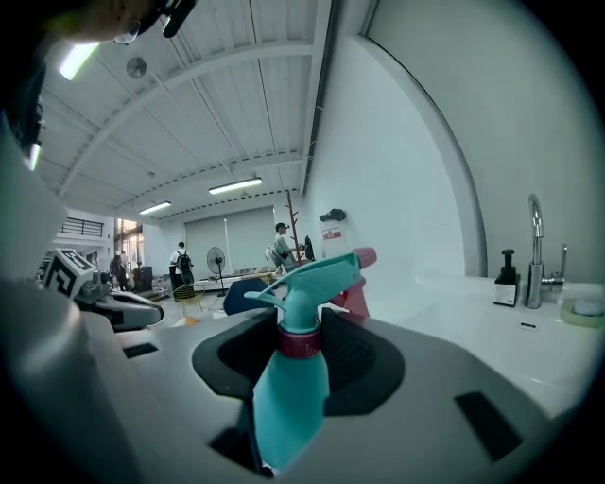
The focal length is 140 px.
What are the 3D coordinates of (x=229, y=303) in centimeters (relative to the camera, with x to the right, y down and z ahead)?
(-62.1, 55.9, 106.5)

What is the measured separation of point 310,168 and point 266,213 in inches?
89.20

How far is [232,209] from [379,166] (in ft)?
15.92

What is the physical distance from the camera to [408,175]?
567mm

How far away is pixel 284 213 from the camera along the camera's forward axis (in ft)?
15.51

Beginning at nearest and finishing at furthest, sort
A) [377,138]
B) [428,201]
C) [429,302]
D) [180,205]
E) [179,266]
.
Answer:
[429,302] → [428,201] → [377,138] → [179,266] → [180,205]

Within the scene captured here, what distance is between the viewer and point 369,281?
1.15m

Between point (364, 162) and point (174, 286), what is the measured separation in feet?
17.67

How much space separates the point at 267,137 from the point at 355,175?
193.5 cm

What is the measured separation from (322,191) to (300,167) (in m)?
1.51

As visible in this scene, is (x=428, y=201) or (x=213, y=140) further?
(x=213, y=140)

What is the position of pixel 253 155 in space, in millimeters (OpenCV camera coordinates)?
(-990, -1670, 2571)

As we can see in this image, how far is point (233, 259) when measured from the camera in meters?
4.66

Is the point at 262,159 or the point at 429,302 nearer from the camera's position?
the point at 429,302

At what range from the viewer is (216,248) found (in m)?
4.05

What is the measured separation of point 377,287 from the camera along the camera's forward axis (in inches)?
40.02

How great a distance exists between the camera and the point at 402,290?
72.3 centimetres

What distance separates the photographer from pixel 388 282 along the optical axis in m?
0.86

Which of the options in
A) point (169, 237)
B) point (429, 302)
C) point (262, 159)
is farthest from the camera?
point (169, 237)

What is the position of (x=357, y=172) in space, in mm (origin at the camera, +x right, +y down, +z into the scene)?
(454, -540, 1073)

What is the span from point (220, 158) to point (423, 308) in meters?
3.40

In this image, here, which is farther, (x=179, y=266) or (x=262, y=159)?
(x=179, y=266)

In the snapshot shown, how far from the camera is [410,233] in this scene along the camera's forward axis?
0.63 meters
